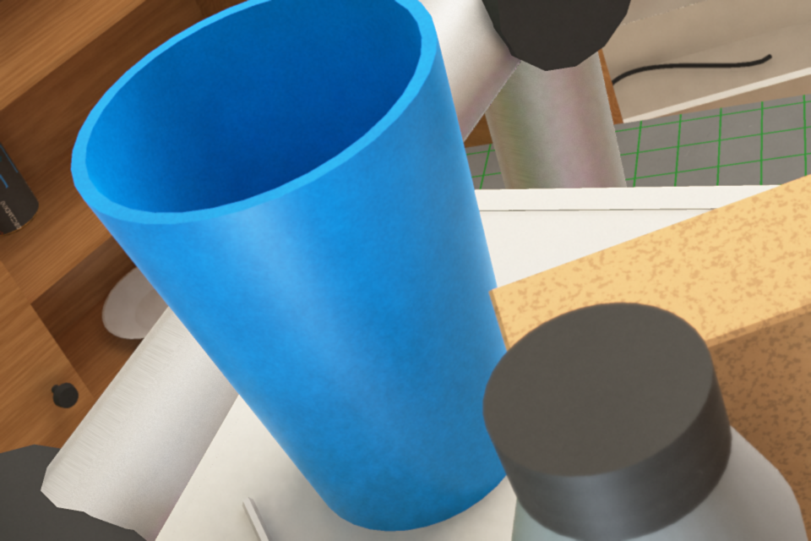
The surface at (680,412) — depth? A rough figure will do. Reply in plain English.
It's about 7 inches away.
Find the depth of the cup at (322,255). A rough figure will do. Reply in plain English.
Around 10 inches.
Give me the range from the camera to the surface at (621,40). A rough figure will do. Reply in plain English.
Maybe 75 inches.
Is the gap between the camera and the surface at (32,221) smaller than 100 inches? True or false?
true
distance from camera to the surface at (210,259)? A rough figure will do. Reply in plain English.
10 inches from the camera.
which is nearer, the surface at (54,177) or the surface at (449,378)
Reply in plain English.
Going with the surface at (449,378).
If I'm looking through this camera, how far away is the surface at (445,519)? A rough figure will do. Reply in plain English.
The depth is 13 inches.
